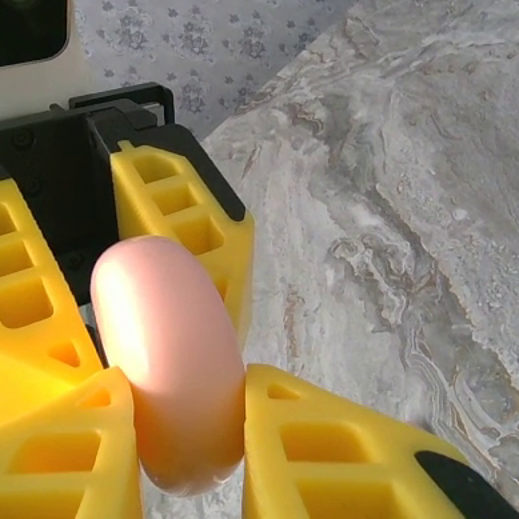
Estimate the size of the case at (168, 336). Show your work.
Real size ≈ 4.3 cm
Edge pixels: (136, 238), (217, 483)
Apparent size = √((217 - 136)² + (483 - 238)²) = 258 px
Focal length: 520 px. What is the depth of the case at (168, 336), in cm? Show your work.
Depth = focal length · real size / apparent size = 520 · 4.3 / 258 = 8.7 cm
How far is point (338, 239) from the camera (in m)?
0.471
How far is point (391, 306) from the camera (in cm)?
39.9
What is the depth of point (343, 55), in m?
0.626
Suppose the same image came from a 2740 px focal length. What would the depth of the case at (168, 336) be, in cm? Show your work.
Depth = focal length · real size / apparent size = 2740 · 4.3 / 258 = 45.7 cm
